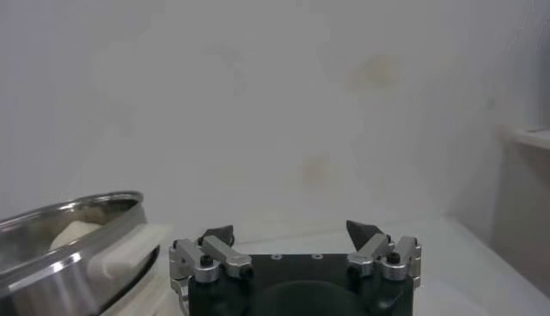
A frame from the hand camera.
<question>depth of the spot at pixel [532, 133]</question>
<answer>About 19.7 inches.</answer>
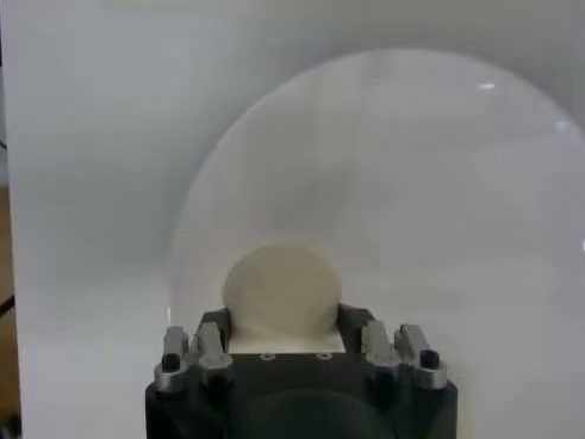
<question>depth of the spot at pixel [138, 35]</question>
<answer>About 10.3 inches.</answer>
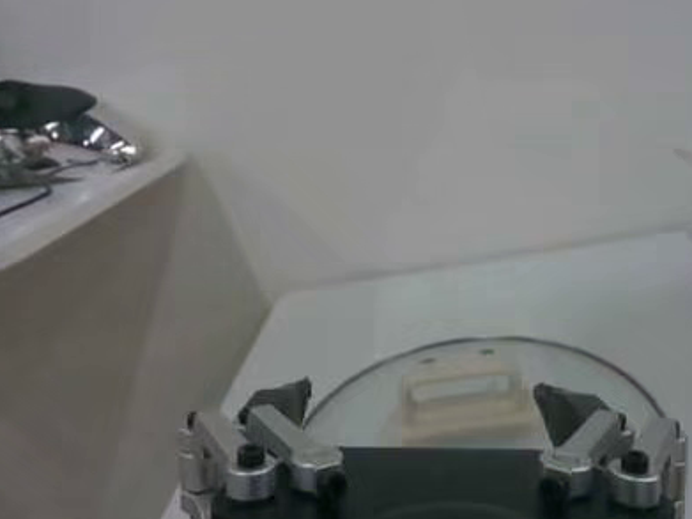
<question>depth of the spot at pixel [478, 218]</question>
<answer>About 27.5 inches.</answer>
